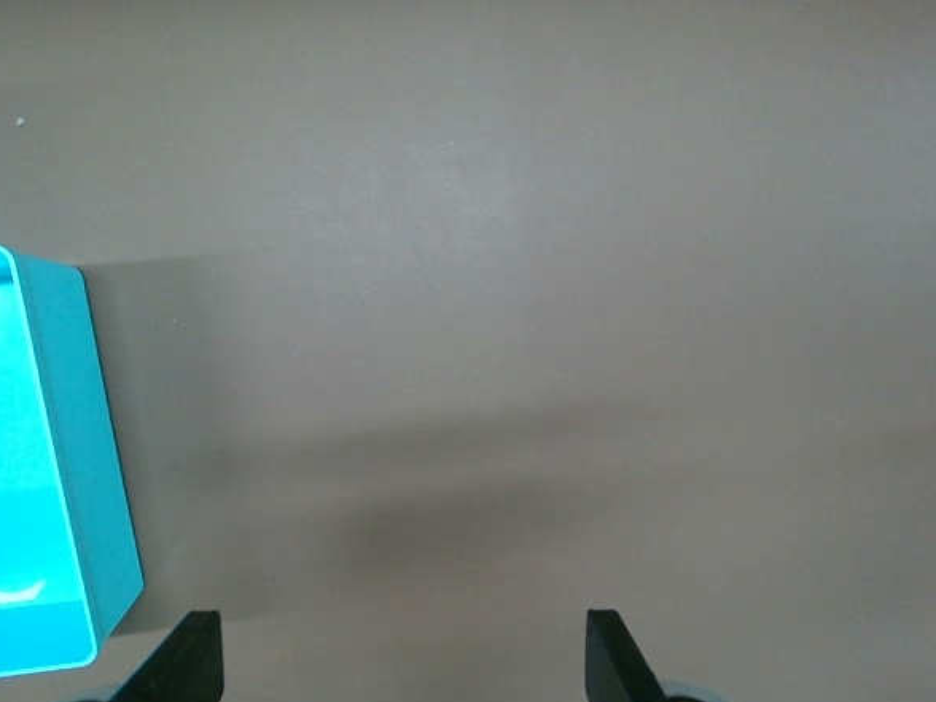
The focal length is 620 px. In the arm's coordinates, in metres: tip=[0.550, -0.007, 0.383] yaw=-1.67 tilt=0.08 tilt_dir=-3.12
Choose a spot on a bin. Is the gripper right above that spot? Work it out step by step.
Bin: at (83, 462)
Where the gripper would land: (429, 384)
Error right in the image ~ -0.274 m
Error up in the image ~ -0.046 m
Image right, in the arm's axes = (cos(yaw), sin(yaw)) = (cos(-1.67), sin(-1.67)) = (-0.099, -0.995)
Image up, in the arm's axes = (-sin(yaw), cos(yaw)) = (0.995, -0.099)
Move = error right * image right + error up * image up = -0.274 * (-0.099, -0.995) + (-0.046) * (0.995, -0.099) = (-0.019, 0.277) m
Target = tip + move = (0.550, -0.007) + (-0.019, 0.277) = (0.531, 0.270) m
Distance to move = sqrt((-0.019)**2 + 0.277**2) = 0.278 m
Lined up (within 0.02 m)? 0.278 >= 0.02, so no
